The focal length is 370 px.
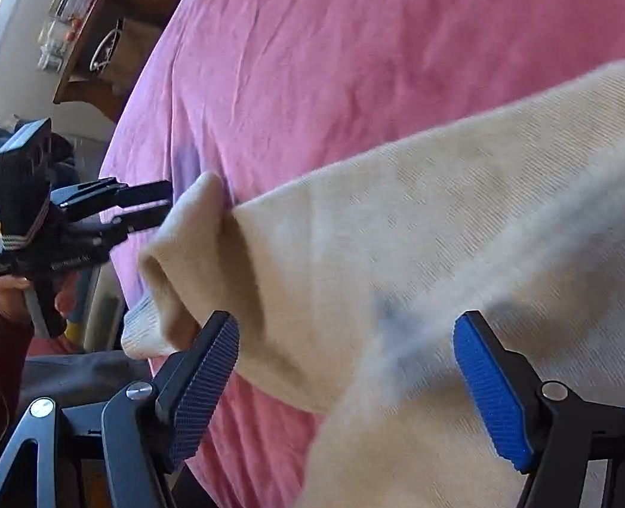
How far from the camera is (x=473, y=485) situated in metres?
0.14

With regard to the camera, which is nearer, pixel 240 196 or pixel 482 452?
pixel 482 452

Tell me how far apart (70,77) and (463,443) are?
1.65 meters

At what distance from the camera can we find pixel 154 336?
11.77 inches

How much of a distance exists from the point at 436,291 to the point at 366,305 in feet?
0.14

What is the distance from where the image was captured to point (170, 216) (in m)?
0.25

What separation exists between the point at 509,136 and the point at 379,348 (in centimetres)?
11.9

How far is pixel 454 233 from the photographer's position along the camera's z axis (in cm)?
15.5

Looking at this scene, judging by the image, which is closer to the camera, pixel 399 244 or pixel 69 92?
pixel 399 244

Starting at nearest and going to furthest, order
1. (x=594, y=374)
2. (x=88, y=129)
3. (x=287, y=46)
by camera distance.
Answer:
(x=594, y=374), (x=287, y=46), (x=88, y=129)

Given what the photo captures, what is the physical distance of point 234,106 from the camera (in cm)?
29.0

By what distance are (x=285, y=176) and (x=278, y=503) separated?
253 mm

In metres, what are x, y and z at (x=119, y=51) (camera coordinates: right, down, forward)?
(-0.741, -0.725, 1.070)

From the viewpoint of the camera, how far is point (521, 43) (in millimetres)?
138

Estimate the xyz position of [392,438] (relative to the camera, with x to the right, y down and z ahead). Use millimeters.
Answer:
(38, 94, 165)

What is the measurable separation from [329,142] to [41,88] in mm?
1908

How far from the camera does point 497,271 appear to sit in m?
0.14

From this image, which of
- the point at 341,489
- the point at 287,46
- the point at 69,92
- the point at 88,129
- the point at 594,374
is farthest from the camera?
the point at 88,129

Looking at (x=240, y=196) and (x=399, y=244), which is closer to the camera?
(x=399, y=244)

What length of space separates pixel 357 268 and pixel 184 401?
0.423ft

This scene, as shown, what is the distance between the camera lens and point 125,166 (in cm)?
48.8

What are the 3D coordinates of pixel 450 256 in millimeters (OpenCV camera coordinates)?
(61, 2, 155)

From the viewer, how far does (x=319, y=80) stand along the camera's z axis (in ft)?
0.74
